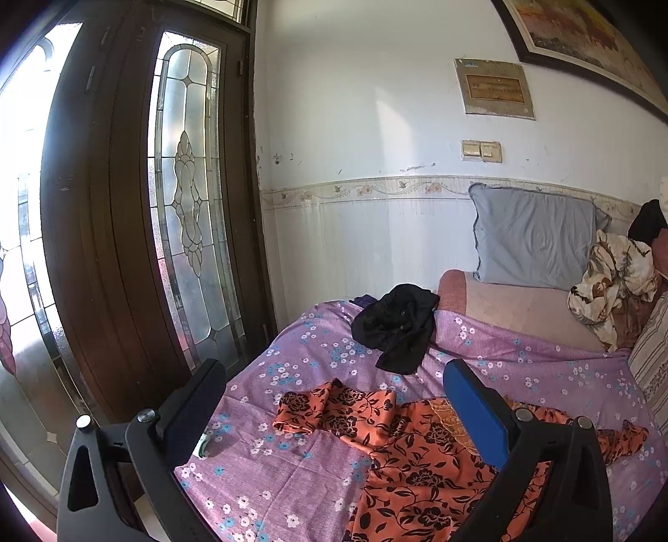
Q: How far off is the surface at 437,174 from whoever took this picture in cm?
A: Approximately 90.4 cm.
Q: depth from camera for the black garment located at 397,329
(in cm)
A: Its depth is about 79.1 cm.
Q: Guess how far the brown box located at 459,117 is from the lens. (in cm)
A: I'd need a view that shows the brown box, and this one doesn't.
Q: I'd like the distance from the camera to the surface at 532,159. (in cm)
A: Around 70.7 cm.
